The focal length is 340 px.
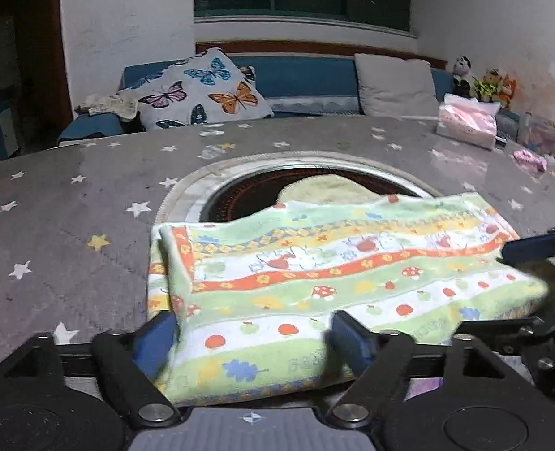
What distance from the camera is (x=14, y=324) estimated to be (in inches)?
6.69

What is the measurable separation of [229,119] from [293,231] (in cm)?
132.6

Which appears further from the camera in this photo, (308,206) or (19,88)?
(19,88)

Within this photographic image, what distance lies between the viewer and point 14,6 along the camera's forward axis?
218.8cm

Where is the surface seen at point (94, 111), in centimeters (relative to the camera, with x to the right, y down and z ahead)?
(-75.3, -48.4, 118.1)

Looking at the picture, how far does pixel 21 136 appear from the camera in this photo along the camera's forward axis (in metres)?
2.561

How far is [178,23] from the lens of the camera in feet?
5.293

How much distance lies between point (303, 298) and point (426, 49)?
10.372 ft

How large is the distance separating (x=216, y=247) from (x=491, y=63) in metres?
2.624

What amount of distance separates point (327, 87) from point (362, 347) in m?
2.012

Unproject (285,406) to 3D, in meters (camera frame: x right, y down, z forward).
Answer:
(0.005, 0.088, 0.147)

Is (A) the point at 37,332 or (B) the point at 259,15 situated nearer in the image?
(A) the point at 37,332

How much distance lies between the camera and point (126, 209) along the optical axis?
305 millimetres

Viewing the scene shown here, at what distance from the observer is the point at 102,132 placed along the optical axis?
3.520 ft

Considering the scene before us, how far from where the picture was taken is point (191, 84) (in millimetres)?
1441

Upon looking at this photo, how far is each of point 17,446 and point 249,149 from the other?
43.6cm

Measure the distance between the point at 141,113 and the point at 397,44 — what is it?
7.775 ft

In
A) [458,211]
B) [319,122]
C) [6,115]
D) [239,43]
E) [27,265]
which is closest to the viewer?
[27,265]

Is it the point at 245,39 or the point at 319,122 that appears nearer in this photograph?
the point at 319,122

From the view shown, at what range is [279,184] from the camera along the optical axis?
1.192 feet

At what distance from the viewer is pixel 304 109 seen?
189.1 cm

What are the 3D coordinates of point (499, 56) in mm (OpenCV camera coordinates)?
(1627, -1223, 1788)

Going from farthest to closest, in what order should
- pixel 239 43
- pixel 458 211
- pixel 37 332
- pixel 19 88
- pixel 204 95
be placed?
pixel 19 88 > pixel 239 43 > pixel 204 95 > pixel 458 211 > pixel 37 332
